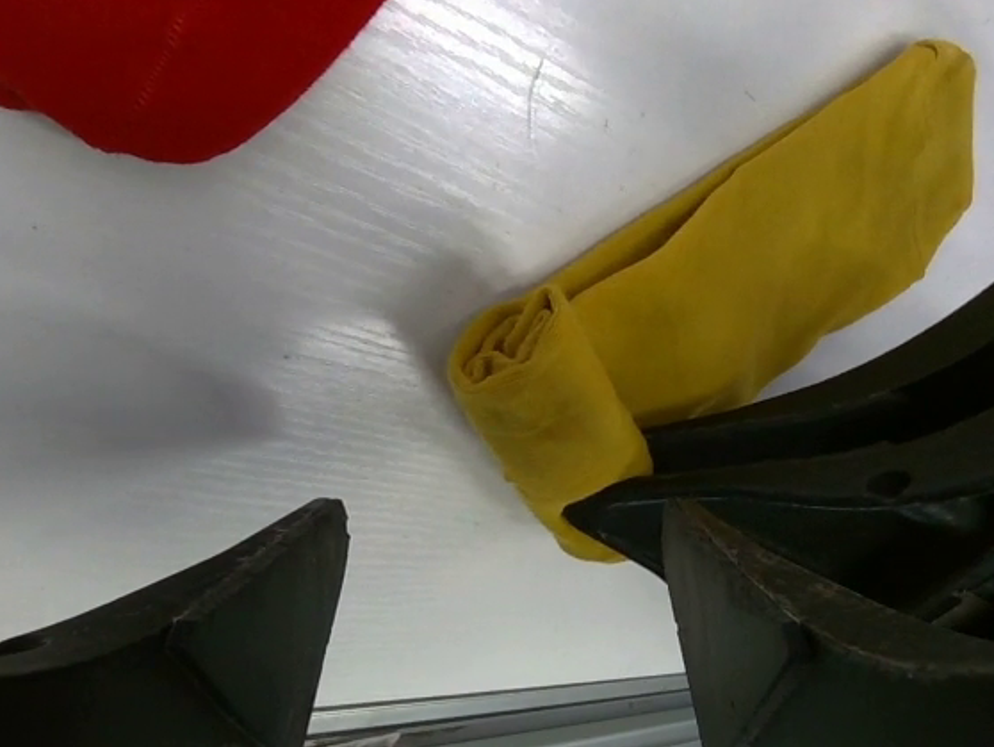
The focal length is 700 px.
Sliding the yellow sock at pixel 706,296 straight sideways in the image until it meets the red sock at pixel 162,79, which direction would it travel: right or left? -> Left
Scanning the image left to right, which of the red sock at pixel 162,79 or the yellow sock at pixel 706,296 would the arm reach last? -> The yellow sock
If the items were listed from top to bottom as they appear in the image, would the yellow sock at pixel 706,296 come before the red sock at pixel 162,79? -> No
If the gripper traveled in a straight line from the camera to each object, which trip would be shorter, the red sock at pixel 162,79 or the yellow sock at pixel 706,296? -> The red sock
